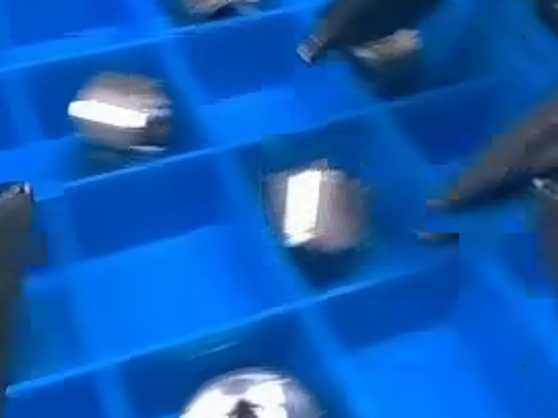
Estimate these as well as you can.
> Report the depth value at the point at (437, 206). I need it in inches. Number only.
9.0
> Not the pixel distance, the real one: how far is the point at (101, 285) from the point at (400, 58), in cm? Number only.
12.9
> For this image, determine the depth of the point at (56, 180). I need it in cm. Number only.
25.7
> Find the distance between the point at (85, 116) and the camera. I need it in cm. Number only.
26.1
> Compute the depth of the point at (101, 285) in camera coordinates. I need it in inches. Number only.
9.4
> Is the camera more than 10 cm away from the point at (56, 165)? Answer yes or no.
Yes
